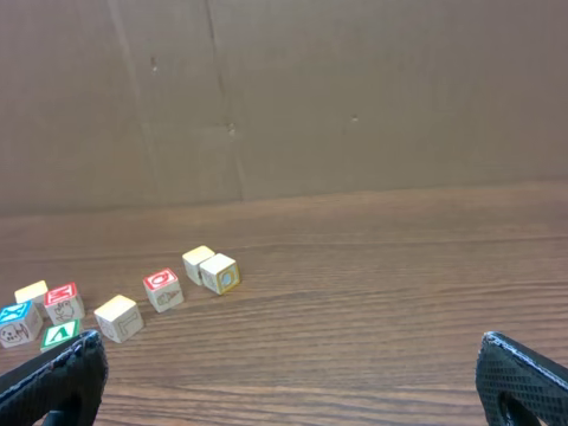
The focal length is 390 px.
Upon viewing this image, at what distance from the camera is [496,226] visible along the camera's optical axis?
1.546 ft

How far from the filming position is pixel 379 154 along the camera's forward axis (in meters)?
0.59

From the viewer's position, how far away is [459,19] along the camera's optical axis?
49.9 centimetres

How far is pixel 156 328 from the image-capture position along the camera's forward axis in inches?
15.24

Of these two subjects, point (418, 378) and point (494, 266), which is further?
point (494, 266)

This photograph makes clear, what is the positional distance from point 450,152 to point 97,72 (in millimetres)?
557

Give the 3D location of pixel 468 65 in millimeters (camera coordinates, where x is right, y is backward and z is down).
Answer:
(254, -522, -203)

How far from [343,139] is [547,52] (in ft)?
0.96

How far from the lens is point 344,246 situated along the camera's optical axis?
47.8 centimetres

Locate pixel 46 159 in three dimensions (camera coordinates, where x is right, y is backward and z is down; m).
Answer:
(-0.419, -0.679, -0.095)

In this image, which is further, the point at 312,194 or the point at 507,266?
the point at 312,194

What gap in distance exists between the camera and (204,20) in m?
0.54

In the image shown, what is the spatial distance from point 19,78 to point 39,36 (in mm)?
85

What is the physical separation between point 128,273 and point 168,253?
0.189ft

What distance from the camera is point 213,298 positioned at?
41.9 cm

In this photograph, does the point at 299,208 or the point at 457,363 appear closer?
the point at 457,363

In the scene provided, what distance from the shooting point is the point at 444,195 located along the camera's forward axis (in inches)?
22.36
